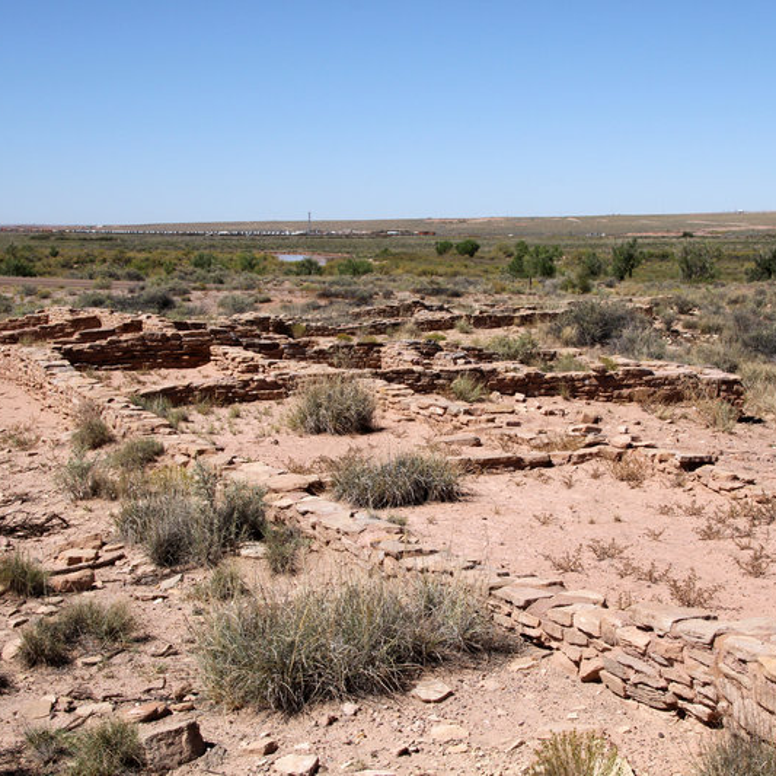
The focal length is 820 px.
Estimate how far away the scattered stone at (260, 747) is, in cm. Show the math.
Opposite edges: (241, 752), (278, 743)
Physical size ≈ 17.0 cm
Apparent size = √((278 − 241)² + (752 − 743)²) = 38 px
Depth = focal length × physical size / apparent size = 820 × 17.0 / 38 = 366.8 cm
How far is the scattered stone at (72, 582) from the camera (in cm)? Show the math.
Opposite edges: (50, 586), (95, 577)
Physical size ≈ 31.5 cm
Apparent size = √((95 − 50)² + (586 − 577)²) = 46 px
Depth = focal length × physical size / apparent size = 820 × 31.5 / 46 = 561.5 cm
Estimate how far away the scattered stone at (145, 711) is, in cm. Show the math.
Opposite edges: (125, 717), (170, 706)
Physical size ≈ 21.9 cm
Apparent size = √((170 − 125)² + (717 − 706)²) = 46 px
Depth = focal length × physical size / apparent size = 820 × 21.9 / 46 = 390.4 cm
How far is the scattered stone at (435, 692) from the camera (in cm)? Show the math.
Opposite edges: (412, 694), (452, 689)
Physical size ≈ 21.1 cm
Apparent size = √((452 − 412)² + (694 − 689)²) = 40 px
Depth = focal length × physical size / apparent size = 820 × 21.1 / 40 = 432.6 cm
